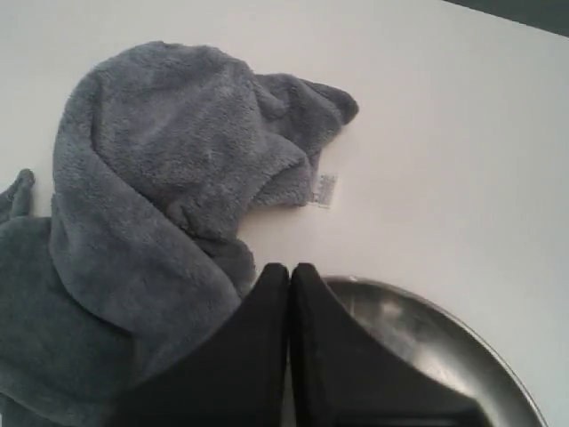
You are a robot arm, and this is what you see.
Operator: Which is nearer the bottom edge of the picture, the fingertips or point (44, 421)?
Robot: Point (44, 421).
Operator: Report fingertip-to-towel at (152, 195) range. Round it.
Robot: 19 centimetres.
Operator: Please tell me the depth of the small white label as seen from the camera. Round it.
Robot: 35 centimetres.
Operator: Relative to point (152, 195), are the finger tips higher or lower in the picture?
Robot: Lower.
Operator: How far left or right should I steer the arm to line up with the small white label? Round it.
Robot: Right 3 centimetres.
